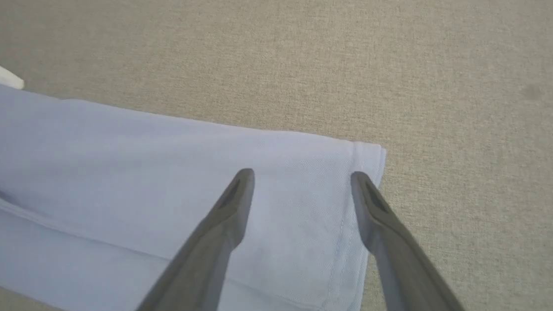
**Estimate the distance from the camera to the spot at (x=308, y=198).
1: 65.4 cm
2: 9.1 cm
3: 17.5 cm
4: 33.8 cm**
3

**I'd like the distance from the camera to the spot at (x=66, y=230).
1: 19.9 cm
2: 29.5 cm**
1

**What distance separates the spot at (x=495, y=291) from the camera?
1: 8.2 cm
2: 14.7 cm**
2

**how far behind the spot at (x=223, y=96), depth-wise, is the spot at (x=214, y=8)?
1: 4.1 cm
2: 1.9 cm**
1

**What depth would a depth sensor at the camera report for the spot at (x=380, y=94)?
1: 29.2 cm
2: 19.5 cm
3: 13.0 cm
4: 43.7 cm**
2

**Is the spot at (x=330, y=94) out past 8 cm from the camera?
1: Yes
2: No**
1

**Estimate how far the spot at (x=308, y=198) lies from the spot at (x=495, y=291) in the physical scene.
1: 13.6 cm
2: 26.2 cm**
1

